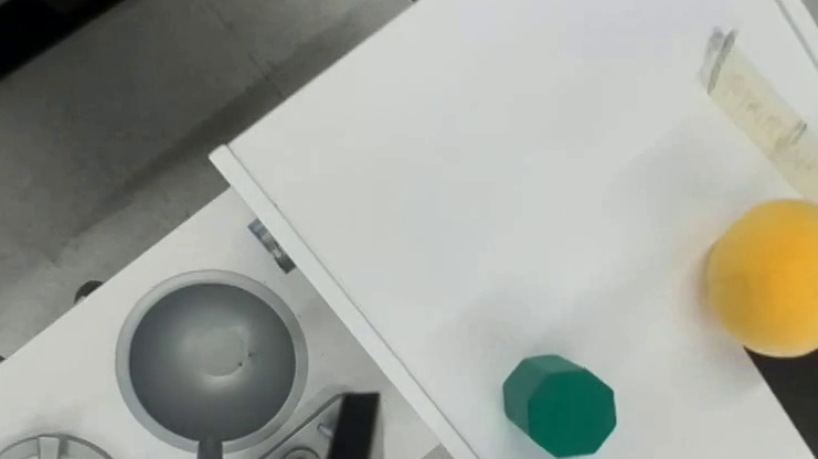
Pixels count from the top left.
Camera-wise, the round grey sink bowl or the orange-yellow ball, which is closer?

orange-yellow ball

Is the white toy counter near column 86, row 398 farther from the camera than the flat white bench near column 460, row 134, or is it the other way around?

white toy counter

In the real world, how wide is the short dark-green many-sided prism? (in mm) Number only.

51

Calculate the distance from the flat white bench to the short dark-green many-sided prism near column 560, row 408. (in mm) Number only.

126

